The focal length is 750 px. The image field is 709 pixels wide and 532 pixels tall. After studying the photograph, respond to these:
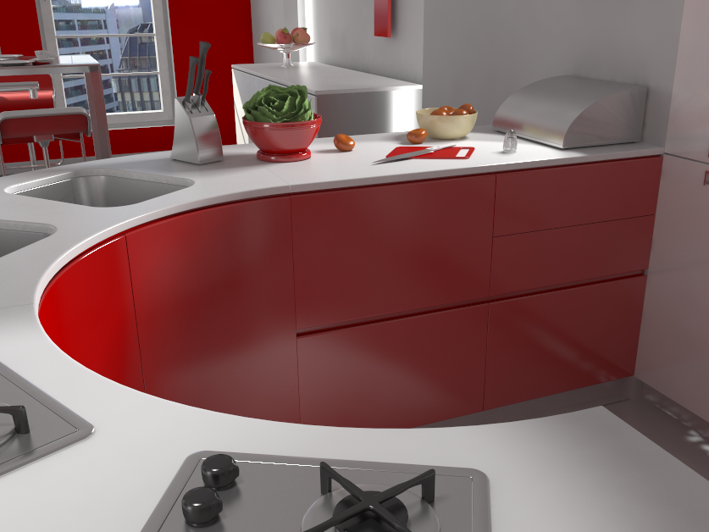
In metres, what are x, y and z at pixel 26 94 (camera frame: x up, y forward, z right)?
(1.12, 4.97, -2.14)

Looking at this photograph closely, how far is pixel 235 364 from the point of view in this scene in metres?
1.95

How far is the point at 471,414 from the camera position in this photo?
240 cm

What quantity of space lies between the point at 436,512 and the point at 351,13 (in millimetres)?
4727

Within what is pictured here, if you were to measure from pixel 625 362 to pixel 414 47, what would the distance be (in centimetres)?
236

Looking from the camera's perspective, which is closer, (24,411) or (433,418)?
(24,411)

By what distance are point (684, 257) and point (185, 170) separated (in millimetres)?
1505

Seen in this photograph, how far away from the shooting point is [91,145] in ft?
20.8

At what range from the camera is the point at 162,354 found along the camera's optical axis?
175cm

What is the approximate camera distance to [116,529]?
66 centimetres

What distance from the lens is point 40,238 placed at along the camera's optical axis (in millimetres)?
1586

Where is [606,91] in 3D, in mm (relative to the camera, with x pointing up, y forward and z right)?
(539, 2318, 779)

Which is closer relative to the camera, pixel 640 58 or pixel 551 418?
pixel 551 418

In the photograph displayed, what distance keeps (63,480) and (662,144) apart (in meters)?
2.09

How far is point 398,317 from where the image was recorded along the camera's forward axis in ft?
7.03

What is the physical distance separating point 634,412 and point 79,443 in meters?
2.14

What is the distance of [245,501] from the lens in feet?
2.24

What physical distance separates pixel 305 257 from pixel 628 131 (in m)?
1.13

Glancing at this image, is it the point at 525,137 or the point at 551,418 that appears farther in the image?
the point at 525,137

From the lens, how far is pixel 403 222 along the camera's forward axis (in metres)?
2.04

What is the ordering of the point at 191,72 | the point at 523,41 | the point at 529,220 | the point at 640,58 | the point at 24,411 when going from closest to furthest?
1. the point at 24,411
2. the point at 191,72
3. the point at 529,220
4. the point at 640,58
5. the point at 523,41

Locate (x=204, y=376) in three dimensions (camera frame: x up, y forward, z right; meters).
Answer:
(-0.28, 1.88, -0.38)

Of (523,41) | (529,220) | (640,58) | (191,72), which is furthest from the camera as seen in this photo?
(523,41)
